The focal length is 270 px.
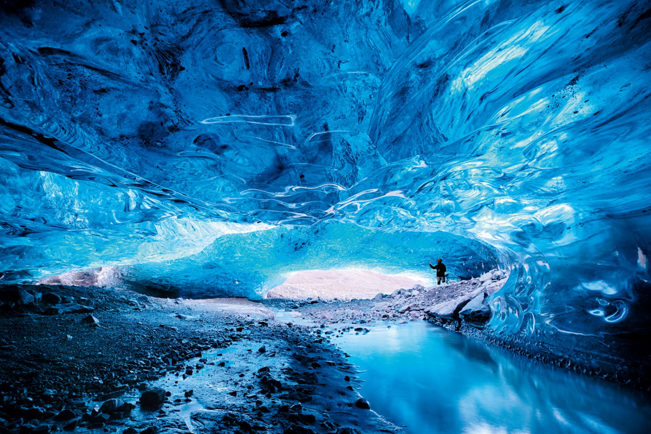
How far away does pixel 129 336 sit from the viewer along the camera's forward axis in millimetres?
3713

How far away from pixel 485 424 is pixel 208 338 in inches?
147

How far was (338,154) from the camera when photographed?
14.7ft

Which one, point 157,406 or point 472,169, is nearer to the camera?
point 157,406

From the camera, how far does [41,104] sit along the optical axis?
10.1 feet

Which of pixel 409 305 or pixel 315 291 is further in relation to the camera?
pixel 315 291

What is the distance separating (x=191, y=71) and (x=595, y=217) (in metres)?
5.54

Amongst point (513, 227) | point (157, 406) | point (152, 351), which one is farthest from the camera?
point (513, 227)

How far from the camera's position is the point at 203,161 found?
4.48 metres

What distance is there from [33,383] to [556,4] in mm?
5128

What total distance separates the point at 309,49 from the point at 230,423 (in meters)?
3.25

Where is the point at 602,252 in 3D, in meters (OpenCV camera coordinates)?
(3.78, 0.48, 3.70)

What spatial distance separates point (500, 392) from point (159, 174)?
18.8 ft

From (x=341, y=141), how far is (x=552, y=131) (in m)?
2.62

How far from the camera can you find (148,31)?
2.40m

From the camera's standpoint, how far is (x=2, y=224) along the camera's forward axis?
233 inches

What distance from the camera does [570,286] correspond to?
4.01 m

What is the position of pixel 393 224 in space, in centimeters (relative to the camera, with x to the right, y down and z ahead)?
(196, 20, 779)

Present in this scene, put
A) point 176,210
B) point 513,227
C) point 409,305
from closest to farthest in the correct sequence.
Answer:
point 513,227, point 176,210, point 409,305

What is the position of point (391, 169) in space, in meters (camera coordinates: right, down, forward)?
(1.17, -0.84, 4.83)

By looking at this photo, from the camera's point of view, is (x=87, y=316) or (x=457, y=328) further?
(x=457, y=328)

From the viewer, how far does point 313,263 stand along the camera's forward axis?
476 inches

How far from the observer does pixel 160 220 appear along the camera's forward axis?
6914 mm
